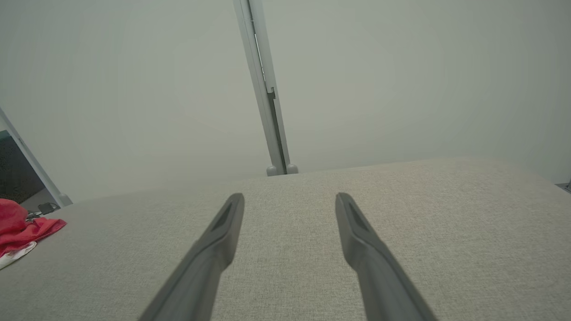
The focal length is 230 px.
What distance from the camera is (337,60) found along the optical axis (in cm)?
65.3

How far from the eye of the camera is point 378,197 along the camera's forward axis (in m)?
0.34

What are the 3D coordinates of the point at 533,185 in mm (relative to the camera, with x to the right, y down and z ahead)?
(362, 36, 313)

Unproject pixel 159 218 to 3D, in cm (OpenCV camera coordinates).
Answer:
(-22.1, 10.2, 39.0)

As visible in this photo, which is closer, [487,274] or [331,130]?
[487,274]

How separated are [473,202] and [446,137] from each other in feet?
1.63

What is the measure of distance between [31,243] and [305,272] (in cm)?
51.5

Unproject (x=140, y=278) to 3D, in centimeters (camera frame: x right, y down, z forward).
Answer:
(-18.1, 14.7, 26.7)

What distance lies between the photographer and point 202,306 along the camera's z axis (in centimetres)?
5.8

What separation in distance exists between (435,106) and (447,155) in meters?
0.17

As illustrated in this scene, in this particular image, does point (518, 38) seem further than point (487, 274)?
Yes

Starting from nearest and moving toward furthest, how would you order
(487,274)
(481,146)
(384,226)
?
(487,274), (384,226), (481,146)

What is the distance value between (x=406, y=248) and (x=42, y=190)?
250.1cm

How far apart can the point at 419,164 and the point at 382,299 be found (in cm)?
42.6

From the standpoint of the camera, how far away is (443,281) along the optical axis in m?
0.20

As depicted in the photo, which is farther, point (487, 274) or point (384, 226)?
point (384, 226)

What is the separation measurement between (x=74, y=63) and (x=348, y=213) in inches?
39.93

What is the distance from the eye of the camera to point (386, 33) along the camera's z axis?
24.04 inches

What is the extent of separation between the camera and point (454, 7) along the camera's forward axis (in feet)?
1.86

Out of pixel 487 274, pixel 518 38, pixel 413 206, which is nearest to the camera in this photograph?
pixel 487 274

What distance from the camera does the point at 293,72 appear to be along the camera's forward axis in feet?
2.24

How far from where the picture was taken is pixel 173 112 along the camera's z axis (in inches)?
30.45

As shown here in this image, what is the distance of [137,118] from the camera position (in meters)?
0.80
